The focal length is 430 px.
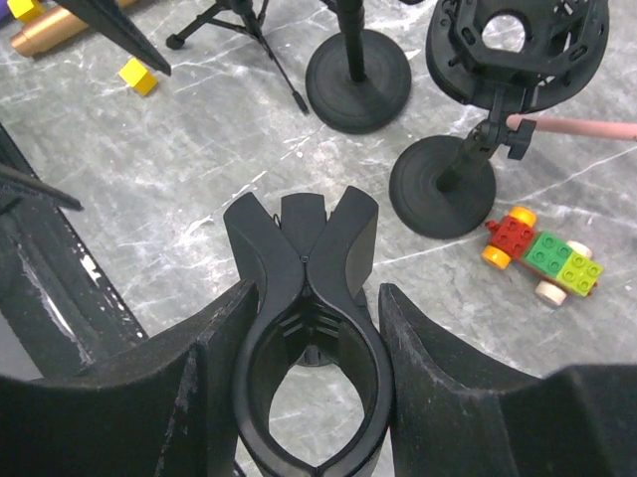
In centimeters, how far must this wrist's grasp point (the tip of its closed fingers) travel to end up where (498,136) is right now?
18.7

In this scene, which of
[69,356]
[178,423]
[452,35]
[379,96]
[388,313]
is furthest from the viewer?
[69,356]

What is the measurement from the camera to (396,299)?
12.1cm

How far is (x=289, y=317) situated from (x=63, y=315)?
1.521 ft

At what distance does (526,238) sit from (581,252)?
56mm

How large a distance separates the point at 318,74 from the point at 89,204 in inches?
11.80

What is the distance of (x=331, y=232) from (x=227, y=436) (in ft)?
0.210

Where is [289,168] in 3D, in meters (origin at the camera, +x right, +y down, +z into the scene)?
(-0.032, -0.077, 0.478)

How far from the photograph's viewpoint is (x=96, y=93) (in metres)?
0.511

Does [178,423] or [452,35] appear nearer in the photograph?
[178,423]

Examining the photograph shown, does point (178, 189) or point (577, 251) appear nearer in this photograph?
point (577, 251)

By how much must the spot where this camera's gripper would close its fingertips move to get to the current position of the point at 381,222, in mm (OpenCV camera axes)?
(69, -36, 313)

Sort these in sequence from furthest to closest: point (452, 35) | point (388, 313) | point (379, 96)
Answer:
point (379, 96), point (452, 35), point (388, 313)

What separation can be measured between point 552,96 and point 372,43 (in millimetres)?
249

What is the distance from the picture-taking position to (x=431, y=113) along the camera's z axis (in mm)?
465

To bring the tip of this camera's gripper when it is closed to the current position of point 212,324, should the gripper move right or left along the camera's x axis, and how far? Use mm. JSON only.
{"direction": "left", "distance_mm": 24}

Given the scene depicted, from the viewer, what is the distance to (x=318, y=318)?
12.8 cm

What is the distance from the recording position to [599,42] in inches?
9.59

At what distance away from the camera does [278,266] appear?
12.9cm

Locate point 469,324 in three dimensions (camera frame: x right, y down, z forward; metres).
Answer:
(0.157, 0.089, 0.443)

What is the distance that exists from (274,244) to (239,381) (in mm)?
41

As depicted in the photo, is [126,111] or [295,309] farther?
[126,111]

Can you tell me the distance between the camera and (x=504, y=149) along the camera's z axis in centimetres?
45.3

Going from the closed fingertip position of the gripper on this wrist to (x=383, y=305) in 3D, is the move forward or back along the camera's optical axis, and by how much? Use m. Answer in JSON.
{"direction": "back", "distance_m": 0.023}

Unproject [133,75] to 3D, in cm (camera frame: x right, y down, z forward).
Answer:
(-20.3, -18.0, 47.9)

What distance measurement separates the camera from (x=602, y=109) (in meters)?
0.445

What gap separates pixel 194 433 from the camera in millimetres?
83
